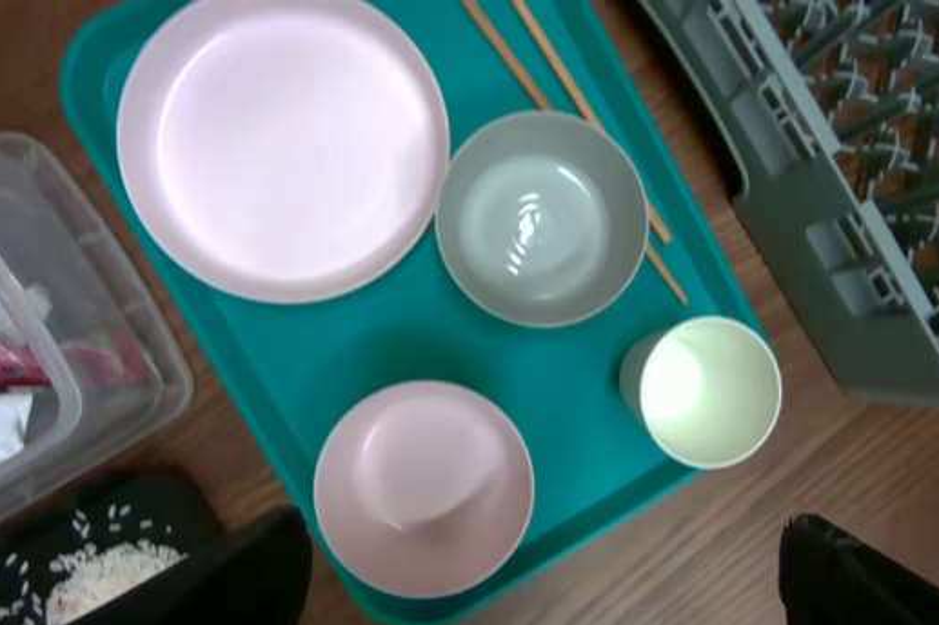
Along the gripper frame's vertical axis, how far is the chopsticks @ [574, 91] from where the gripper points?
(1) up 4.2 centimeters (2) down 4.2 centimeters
(1)
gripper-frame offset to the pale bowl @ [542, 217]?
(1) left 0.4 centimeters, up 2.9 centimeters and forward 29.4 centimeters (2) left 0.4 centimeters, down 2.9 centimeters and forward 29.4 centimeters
(2)
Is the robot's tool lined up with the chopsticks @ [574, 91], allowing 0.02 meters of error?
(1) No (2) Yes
(1)
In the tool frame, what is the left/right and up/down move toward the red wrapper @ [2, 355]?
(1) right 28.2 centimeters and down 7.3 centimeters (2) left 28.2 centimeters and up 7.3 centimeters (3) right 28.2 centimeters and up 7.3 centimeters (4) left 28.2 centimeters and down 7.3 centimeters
(4)
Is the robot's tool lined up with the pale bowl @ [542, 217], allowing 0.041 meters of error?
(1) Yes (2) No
(1)
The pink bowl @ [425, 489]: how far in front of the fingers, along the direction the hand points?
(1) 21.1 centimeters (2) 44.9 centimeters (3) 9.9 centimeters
(1)
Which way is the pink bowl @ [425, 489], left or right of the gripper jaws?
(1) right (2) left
(2)
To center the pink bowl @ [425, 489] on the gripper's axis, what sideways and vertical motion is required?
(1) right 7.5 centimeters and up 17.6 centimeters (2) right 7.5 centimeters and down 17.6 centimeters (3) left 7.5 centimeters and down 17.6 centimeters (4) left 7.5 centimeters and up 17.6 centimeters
(3)
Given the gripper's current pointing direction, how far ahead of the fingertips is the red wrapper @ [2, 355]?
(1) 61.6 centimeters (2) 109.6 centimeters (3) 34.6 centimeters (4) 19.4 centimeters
(4)
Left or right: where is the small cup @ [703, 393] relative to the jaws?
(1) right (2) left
(1)
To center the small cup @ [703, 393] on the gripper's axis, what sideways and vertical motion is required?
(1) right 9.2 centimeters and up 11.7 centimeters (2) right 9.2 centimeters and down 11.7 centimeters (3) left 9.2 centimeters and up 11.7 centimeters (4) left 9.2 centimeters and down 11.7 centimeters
(2)
